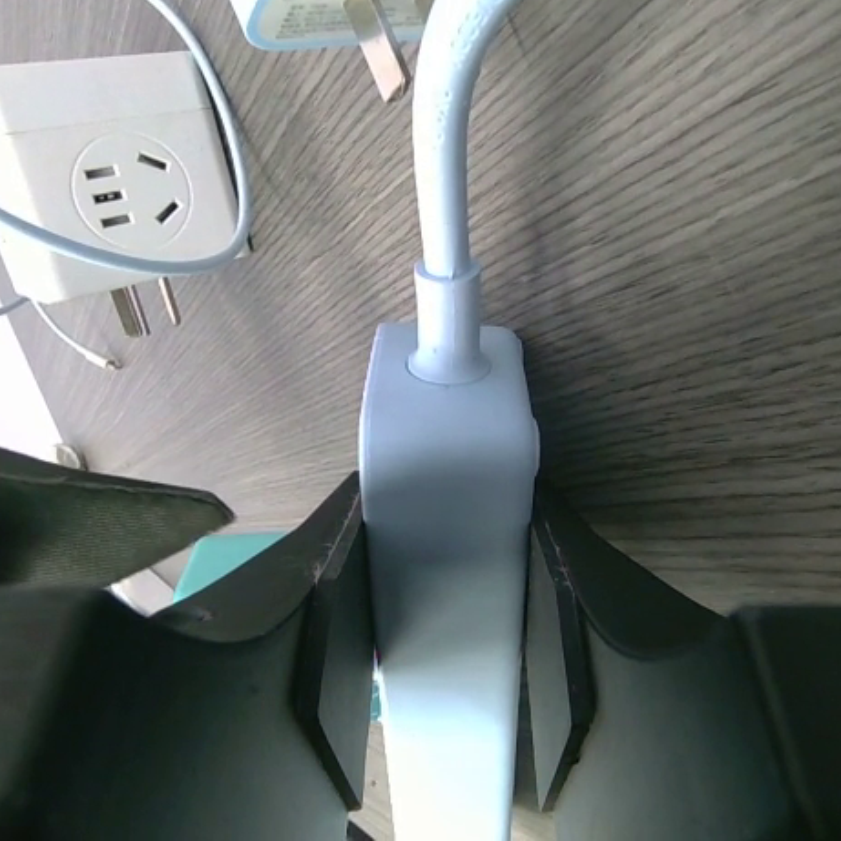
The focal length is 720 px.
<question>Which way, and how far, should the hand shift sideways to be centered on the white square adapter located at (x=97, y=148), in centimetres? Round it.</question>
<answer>Probably 9cm left.</answer>
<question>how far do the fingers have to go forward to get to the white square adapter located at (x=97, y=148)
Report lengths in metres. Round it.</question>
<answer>Looks like 0.09m.</answer>
